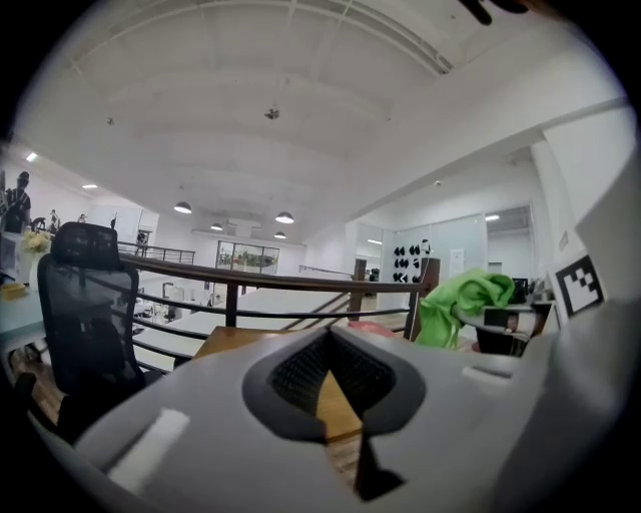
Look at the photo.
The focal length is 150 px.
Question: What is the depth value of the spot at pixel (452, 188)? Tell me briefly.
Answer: That's 2.63 meters.

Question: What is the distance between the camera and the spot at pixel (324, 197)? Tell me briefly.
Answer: That's 4.48 meters.

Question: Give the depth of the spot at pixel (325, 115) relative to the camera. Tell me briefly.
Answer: 2.09 meters, roughly.

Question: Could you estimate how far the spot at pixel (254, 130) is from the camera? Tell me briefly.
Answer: 2.39 meters from the camera.

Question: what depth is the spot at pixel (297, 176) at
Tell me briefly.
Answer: 3.90 meters, roughly.

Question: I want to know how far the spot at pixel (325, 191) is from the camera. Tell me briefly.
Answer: It's about 4.43 meters away.

